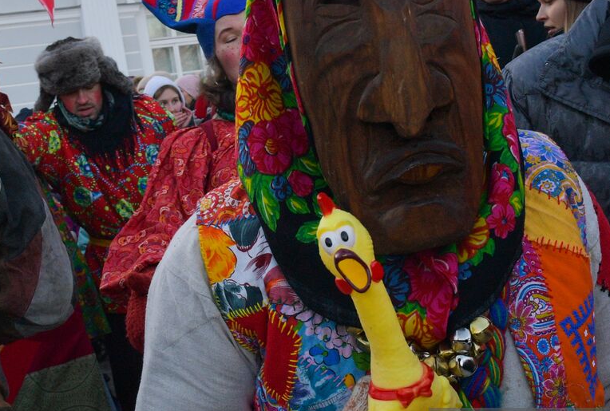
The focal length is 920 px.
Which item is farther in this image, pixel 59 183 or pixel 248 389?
pixel 59 183

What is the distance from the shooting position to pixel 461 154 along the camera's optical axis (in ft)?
4.30

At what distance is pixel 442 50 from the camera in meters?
1.29

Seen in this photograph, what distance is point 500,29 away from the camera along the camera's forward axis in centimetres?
421

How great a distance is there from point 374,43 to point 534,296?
0.47 metres

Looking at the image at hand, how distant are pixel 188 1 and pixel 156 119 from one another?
3.17 ft

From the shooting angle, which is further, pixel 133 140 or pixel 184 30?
pixel 133 140

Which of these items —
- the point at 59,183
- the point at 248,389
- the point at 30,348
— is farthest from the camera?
the point at 59,183

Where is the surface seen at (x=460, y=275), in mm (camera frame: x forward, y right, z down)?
(1369, 232, 105)

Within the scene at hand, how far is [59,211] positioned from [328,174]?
2.87 metres

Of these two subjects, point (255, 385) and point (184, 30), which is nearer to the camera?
point (255, 385)

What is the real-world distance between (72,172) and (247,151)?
2.97 metres

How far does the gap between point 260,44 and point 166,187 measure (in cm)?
194

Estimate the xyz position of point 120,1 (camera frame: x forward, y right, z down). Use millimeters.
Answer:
(14359, -2798, -3104)

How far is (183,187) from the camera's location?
10.7 ft

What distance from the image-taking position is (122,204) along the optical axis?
166 inches

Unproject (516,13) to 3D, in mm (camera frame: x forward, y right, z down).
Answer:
(4258, 993, -900)

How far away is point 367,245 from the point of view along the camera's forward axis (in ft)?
3.88

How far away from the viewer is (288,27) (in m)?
1.34

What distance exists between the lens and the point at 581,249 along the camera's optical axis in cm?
147

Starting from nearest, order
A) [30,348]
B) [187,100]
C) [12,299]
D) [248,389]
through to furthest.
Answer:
1. [248,389]
2. [12,299]
3. [30,348]
4. [187,100]

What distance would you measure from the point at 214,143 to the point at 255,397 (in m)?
1.98

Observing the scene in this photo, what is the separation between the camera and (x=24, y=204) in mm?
2404
